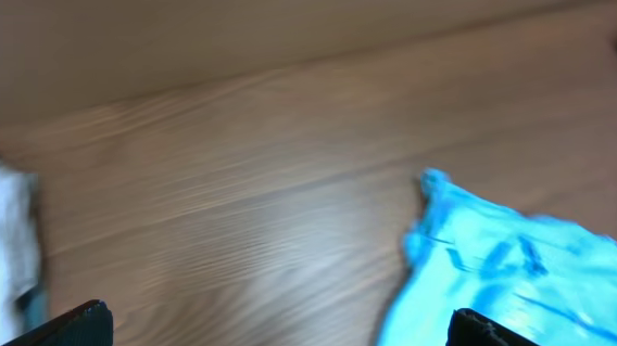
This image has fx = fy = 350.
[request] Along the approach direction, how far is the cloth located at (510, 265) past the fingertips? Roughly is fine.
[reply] 25 cm
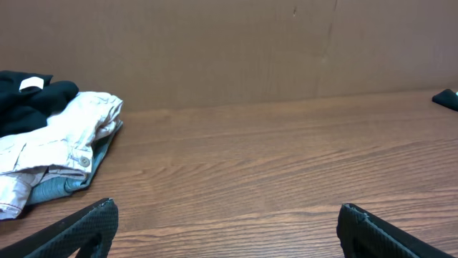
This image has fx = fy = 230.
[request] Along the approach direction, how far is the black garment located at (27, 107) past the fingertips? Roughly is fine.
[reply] 26 cm
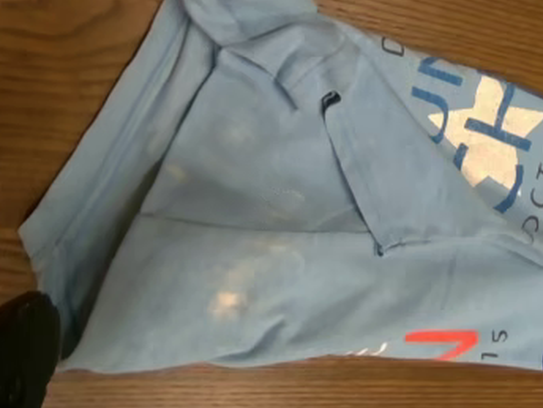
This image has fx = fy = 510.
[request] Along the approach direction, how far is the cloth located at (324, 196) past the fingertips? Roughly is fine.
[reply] 17 cm
